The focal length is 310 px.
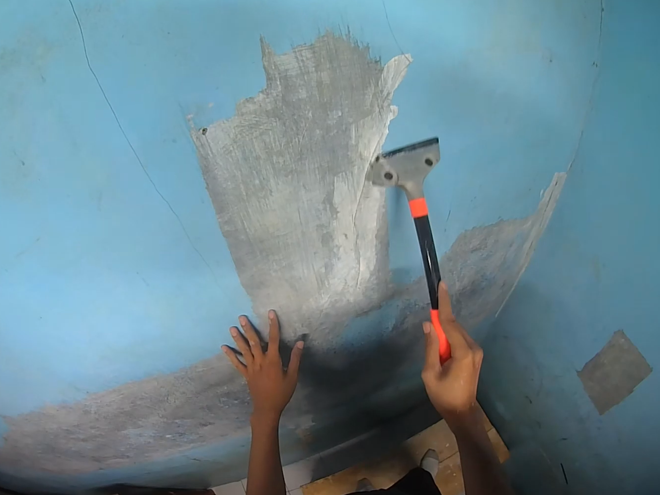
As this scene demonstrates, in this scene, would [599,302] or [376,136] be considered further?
[599,302]

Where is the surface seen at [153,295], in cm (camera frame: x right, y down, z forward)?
(-23.0, 5.9, 34.5)

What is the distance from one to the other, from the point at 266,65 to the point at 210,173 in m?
0.120

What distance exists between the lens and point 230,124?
0.261m

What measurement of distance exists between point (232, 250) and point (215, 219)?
0.054m

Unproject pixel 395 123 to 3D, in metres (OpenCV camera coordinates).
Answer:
(0.078, -0.148, 0.336)

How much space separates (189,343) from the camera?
17.35 inches

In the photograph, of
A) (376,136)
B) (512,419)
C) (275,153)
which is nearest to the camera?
(275,153)

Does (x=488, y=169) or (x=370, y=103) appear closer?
(x=370, y=103)

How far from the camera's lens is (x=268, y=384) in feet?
1.494

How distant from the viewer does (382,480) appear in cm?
115.2

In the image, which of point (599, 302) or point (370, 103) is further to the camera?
point (599, 302)

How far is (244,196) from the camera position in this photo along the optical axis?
1.052 ft

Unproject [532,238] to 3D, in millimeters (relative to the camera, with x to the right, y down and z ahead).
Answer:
(598, -39, 756)

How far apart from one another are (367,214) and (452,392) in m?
0.261

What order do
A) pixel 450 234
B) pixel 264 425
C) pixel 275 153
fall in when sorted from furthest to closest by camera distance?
1. pixel 450 234
2. pixel 264 425
3. pixel 275 153

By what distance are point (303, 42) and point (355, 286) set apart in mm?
395

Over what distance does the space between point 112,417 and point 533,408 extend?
1563 mm

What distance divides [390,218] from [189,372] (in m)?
0.450

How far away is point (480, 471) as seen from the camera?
292 millimetres

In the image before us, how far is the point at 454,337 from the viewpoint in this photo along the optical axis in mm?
330

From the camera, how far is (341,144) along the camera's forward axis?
0.328 m

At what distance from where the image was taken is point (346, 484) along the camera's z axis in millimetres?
1152
